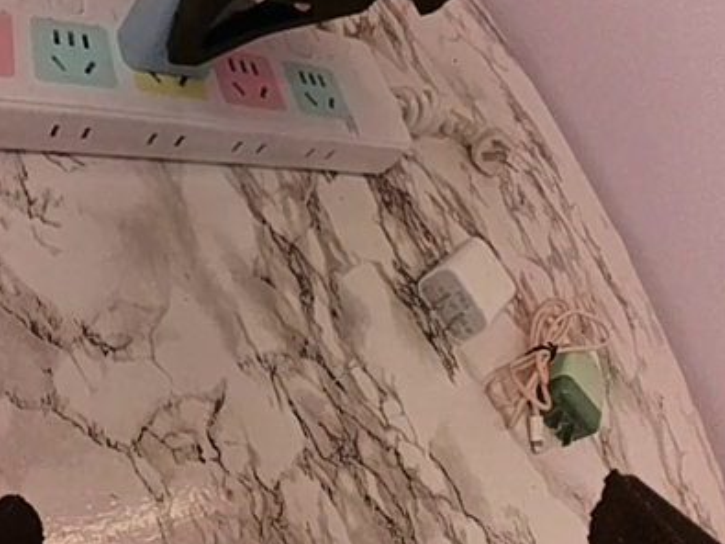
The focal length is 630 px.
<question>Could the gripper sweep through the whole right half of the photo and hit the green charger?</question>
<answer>yes</answer>
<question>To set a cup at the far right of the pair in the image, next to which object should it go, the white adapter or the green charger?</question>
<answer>the green charger</answer>
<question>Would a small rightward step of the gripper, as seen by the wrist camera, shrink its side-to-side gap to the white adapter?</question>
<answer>yes</answer>
